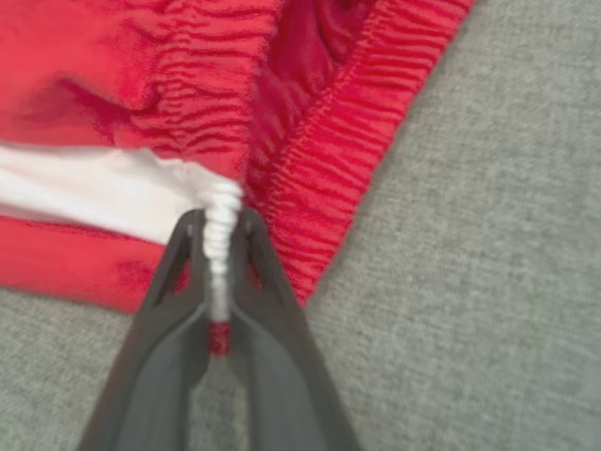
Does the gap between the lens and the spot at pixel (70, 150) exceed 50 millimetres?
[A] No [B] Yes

B

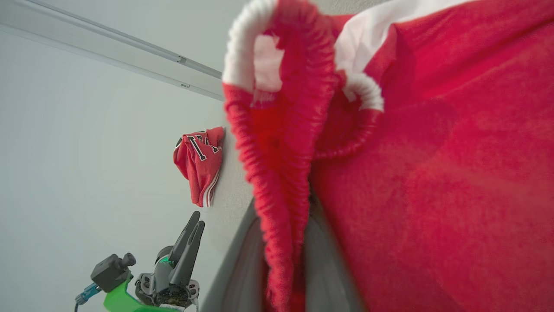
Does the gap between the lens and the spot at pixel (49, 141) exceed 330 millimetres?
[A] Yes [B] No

A

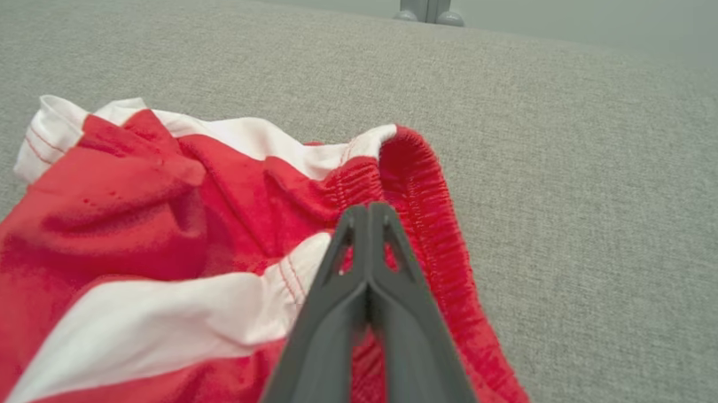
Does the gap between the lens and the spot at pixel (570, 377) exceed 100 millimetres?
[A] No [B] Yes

B

